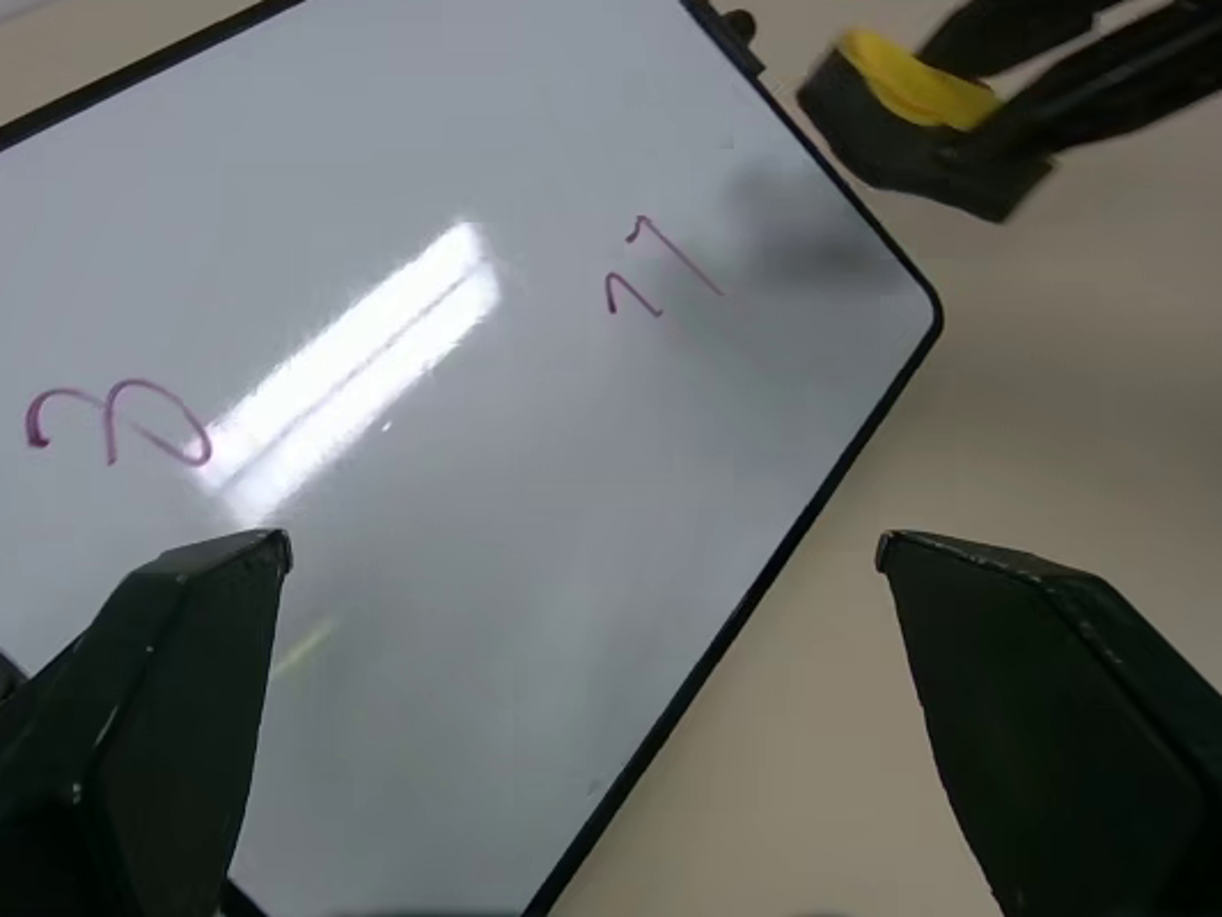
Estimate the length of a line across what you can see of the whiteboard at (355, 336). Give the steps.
Actual size ≈ 18.9 cm
Opposite edges: (110, 96), (693, 667)
Apparent size = √((693 − 110)² + (667 − 96)²) = 816 px
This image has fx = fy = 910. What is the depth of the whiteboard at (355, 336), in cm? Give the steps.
Depth = focal length × actual size ÷ apparent size = 910 × 18.9 ÷ 816 = 21.1 cm
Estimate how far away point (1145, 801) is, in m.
0.063
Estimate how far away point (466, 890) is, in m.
0.184
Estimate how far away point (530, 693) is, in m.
0.201
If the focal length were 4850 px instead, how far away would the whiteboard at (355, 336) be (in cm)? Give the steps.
Depth = focal length × actual size ÷ apparent size = 4850 × 18.9 ÷ 816 = 112.3 cm
